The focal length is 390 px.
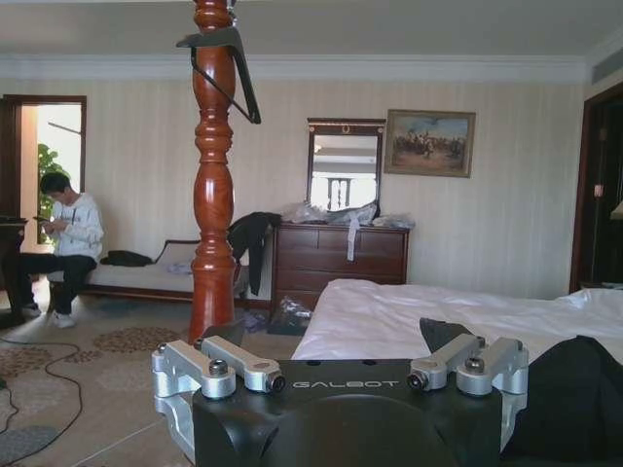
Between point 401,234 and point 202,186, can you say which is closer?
point 202,186

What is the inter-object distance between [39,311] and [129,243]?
1.050 m

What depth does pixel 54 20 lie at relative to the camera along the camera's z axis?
127.02 inches

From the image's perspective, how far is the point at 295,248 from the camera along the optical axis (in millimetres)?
3375

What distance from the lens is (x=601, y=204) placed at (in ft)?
11.048

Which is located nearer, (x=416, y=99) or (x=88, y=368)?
(x=88, y=368)

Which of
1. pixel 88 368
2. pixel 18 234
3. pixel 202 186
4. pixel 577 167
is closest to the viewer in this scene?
pixel 202 186

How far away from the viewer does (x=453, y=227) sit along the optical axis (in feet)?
12.098

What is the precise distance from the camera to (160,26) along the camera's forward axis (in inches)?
128.02

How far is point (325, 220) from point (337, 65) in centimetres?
156.7

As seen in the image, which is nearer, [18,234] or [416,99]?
[18,234]

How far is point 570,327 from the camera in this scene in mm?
1234

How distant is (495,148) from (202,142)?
3.544m

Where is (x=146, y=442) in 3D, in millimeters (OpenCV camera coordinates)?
(-676, 825, 1538)

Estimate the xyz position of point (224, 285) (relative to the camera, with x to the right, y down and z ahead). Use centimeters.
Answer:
(-17.9, 9.5, 77.2)

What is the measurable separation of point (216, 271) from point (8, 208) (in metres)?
4.514

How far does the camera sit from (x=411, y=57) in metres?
3.650

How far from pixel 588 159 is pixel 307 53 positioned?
276.8 centimetres

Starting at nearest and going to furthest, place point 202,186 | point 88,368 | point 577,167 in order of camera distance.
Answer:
point 202,186 < point 88,368 < point 577,167

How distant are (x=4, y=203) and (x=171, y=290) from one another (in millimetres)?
2303

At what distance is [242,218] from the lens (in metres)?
3.182

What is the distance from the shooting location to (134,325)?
310.0cm

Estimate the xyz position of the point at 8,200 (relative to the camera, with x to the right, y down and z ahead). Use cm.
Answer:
(-325.4, -40.0, 404.8)
